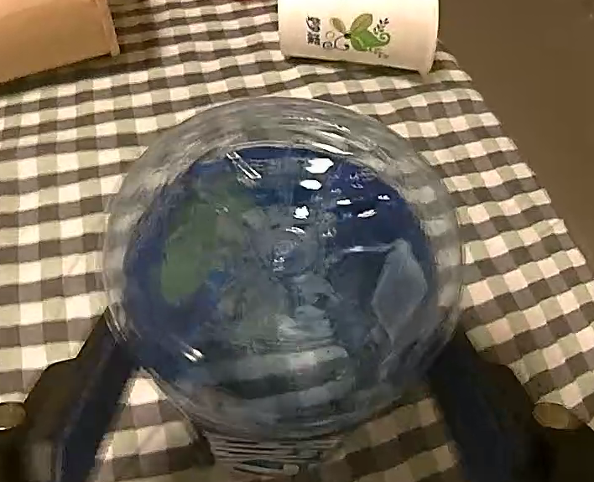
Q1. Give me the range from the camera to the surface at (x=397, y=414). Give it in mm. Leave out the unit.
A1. 180

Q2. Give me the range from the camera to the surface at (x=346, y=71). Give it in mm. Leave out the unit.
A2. 275

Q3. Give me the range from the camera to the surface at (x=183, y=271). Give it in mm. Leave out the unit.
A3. 93

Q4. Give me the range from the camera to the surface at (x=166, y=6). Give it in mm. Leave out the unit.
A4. 298

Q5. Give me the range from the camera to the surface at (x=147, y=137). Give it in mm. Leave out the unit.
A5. 238

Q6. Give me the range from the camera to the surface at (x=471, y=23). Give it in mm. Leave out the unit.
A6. 680

